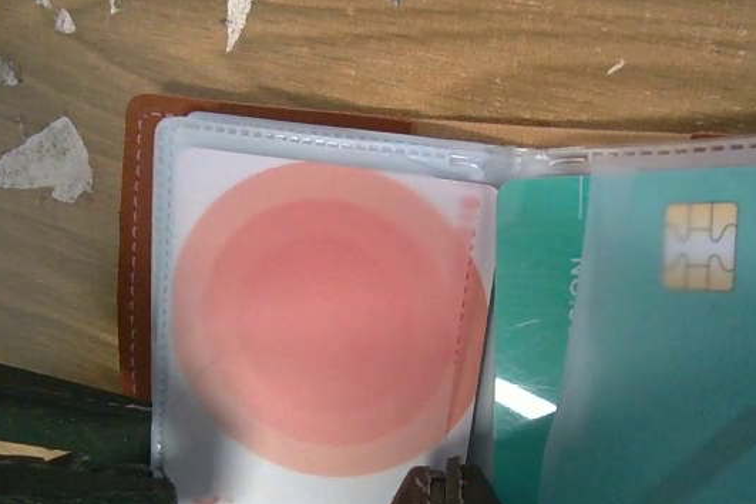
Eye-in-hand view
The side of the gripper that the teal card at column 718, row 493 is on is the right.
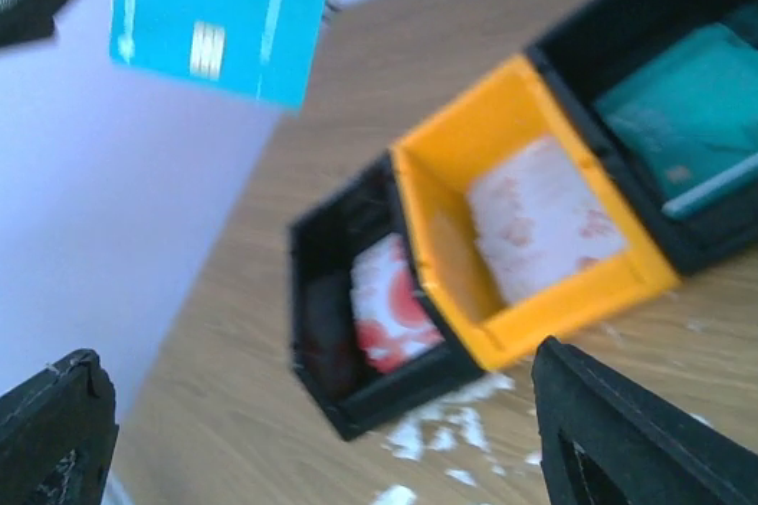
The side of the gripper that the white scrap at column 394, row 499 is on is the right.
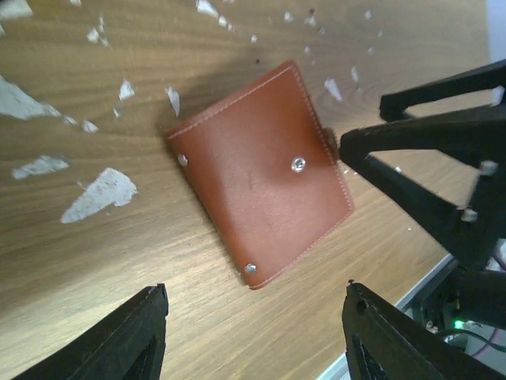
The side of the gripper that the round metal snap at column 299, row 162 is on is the right.
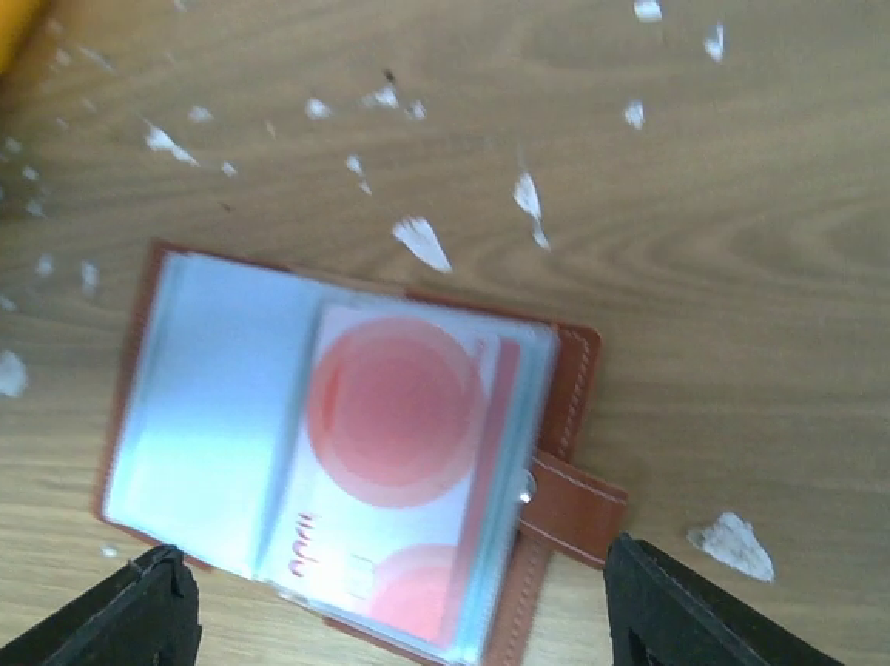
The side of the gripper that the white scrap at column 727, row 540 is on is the right.
